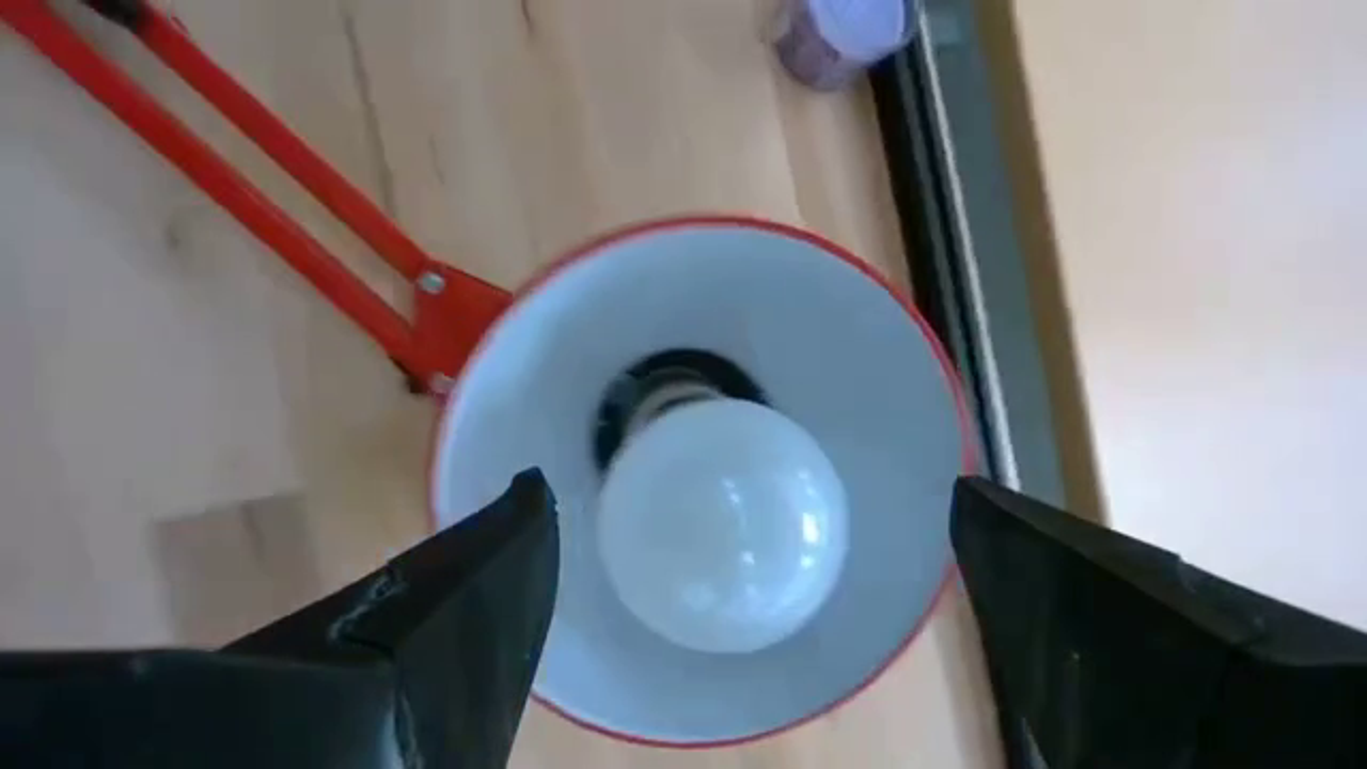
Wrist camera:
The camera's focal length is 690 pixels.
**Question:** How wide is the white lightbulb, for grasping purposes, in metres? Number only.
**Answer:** 0.06

